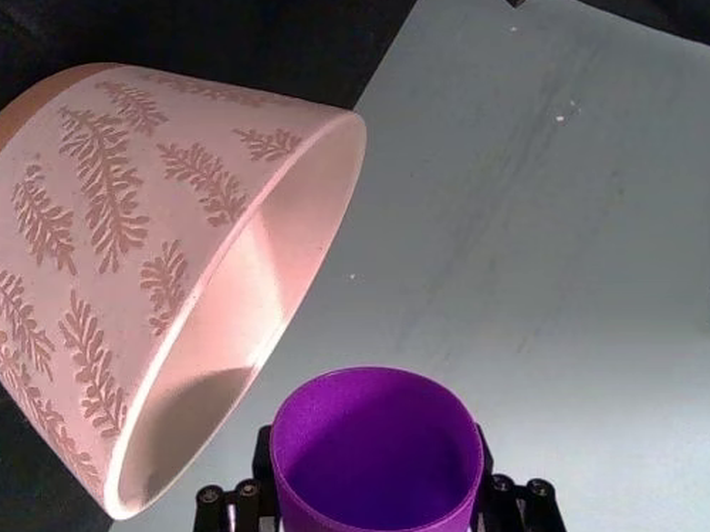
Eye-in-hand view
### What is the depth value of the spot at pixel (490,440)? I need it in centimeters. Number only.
72.5

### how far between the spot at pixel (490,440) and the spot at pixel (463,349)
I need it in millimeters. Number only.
118

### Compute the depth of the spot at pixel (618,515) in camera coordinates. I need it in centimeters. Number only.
70.9

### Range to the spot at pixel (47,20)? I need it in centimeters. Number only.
13.8

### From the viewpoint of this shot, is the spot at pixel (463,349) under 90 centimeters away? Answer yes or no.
Yes.

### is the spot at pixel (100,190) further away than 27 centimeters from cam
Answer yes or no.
No.

